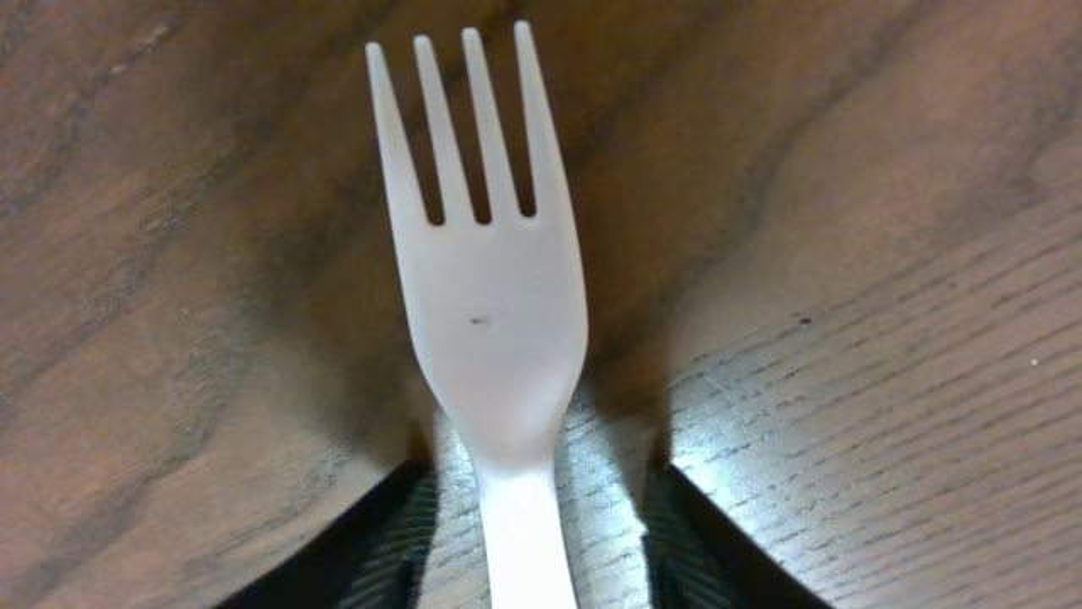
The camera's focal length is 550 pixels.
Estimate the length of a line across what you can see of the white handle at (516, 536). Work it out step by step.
Real span ≈ 1.3 cm
Opposite edges: (486, 540), (559, 531)
Span in pixels = √((559 - 486)² + (540 - 531)²) = 74 px
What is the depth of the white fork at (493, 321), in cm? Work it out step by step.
Real span ≈ 2.5 cm
Opposite edges: (412, 334), (585, 307)
Span in pixels = √((585 - 412)² + (334 - 307)²) = 175 px
Distance = focal length × real span / span in pixels = 550 × 2.5 / 175 = 7.9 cm
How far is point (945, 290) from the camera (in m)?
0.080
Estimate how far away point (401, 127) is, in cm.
7.2
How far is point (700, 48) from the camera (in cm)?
6.8
